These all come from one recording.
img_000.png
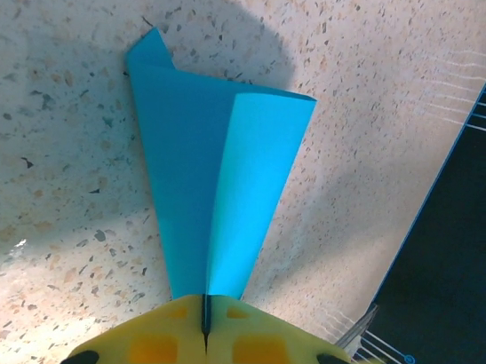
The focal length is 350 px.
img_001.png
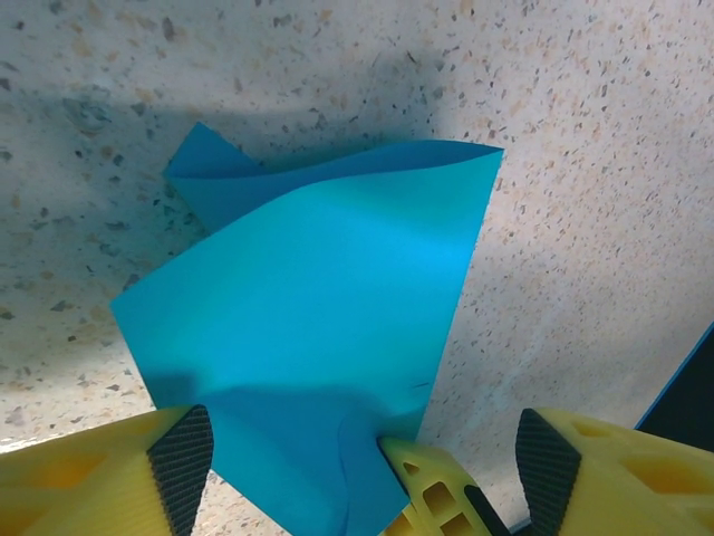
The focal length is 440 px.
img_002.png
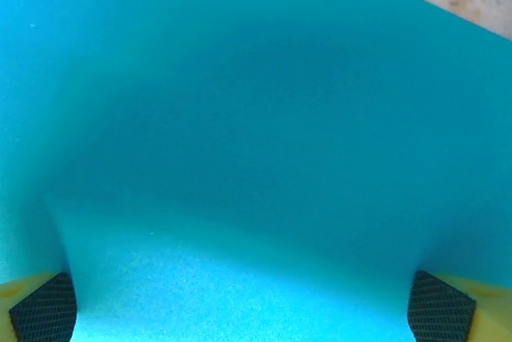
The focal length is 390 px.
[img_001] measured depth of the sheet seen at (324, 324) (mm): 122
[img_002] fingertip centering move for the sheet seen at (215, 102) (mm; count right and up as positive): [-6, 45]
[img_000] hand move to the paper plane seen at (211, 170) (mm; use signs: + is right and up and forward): [1, 35, 16]
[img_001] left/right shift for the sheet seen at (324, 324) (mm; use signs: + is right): -11
